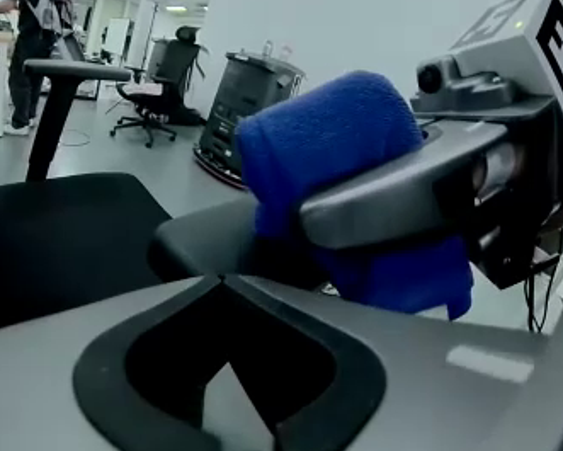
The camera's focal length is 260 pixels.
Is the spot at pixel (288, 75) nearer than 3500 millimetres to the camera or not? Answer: Yes
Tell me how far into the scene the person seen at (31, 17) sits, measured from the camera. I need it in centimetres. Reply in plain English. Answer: From the viewpoint of this photo, the person seen at (31, 17) is 80.0 centimetres away.
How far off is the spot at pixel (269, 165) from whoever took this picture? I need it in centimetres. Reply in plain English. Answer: The spot at pixel (269, 165) appears at a camera distance of 11.4 centimetres.
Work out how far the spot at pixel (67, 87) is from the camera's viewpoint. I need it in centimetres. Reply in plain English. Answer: The distance between the lens and the spot at pixel (67, 87) is 35.5 centimetres.
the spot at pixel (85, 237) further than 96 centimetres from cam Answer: No
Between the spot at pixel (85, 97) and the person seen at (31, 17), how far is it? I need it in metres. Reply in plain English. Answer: The Euclidean distance from the person seen at (31, 17) to the spot at pixel (85, 97) measures 1.824 metres.
